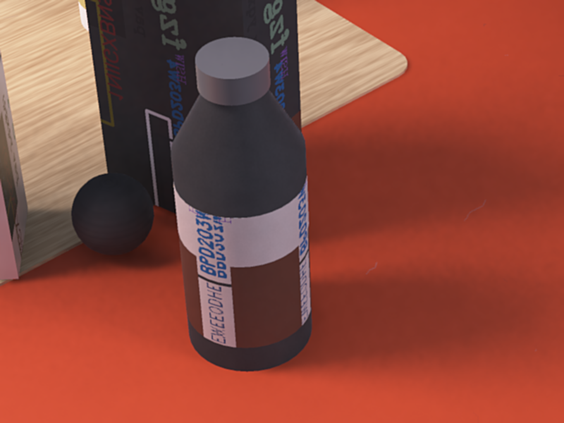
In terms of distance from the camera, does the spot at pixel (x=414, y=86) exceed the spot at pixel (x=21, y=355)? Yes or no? Yes.
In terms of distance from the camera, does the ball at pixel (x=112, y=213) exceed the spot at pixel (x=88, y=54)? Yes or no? No.
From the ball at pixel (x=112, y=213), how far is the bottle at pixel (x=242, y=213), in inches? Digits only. 4.5
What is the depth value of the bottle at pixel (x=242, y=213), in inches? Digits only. 27.0
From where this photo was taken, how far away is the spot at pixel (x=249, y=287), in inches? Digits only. 28.1
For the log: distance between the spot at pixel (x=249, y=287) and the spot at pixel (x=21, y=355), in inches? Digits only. 4.7
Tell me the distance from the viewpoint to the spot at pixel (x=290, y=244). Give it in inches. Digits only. 27.9
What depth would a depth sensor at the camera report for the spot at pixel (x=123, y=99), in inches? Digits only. 31.6
